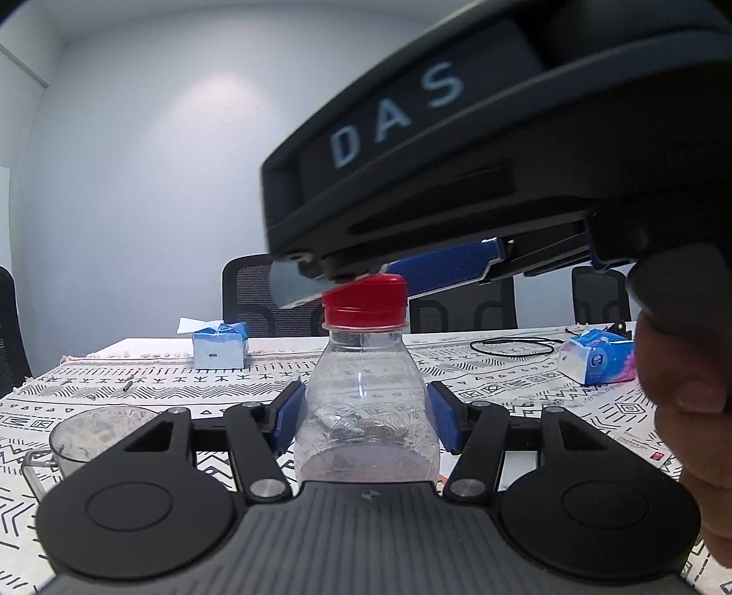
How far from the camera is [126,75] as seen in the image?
3.523ft

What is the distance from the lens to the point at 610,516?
45 mm

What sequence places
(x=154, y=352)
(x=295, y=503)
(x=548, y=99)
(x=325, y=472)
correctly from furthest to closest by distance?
1. (x=154, y=352)
2. (x=325, y=472)
3. (x=295, y=503)
4. (x=548, y=99)

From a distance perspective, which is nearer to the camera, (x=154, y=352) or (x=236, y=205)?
(x=154, y=352)

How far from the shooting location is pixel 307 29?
1386 millimetres

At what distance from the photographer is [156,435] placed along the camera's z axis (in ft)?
0.258

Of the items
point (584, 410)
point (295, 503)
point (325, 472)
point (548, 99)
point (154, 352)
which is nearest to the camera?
point (548, 99)

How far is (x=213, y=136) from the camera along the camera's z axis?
1.304 metres

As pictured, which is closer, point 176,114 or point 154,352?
point 154,352

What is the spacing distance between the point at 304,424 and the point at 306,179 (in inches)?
3.58

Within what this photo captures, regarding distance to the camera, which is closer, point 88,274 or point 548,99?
point 548,99

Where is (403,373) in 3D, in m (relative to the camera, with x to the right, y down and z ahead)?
(0.013, 0.023, 0.127)

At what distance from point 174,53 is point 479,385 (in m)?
1.972

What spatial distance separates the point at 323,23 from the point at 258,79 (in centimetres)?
59.4

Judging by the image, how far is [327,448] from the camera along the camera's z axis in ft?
0.371

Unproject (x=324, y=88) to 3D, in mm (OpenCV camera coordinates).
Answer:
(-224, -1130, 1446)

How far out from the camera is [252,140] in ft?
4.492

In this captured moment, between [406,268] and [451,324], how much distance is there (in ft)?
3.518

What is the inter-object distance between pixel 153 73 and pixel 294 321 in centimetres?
150.7

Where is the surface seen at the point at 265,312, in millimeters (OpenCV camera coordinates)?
(-320, 3, 1025)

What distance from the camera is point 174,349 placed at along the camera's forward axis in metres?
0.609

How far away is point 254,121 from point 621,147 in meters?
1.680

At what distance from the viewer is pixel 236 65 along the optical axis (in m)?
1.282
